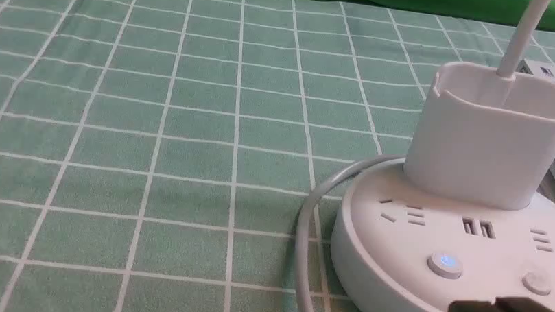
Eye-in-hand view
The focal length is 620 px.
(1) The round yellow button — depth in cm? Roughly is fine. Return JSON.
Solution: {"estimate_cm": null}
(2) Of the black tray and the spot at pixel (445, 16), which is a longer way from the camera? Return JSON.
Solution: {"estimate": null}
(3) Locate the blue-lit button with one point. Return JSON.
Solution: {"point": [444, 263]}
